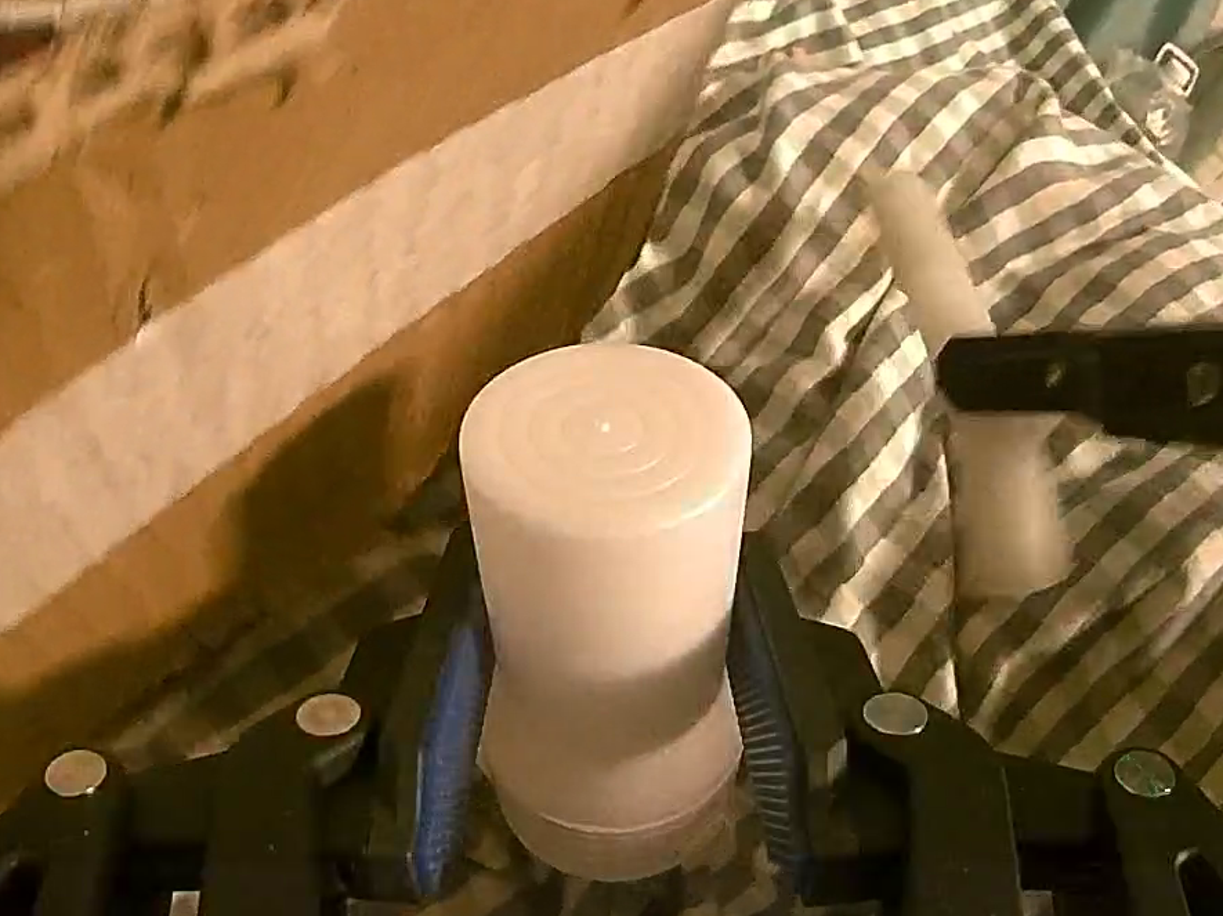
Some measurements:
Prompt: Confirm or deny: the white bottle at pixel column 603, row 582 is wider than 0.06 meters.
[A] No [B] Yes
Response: A

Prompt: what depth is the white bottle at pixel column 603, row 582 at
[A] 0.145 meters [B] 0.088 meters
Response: B

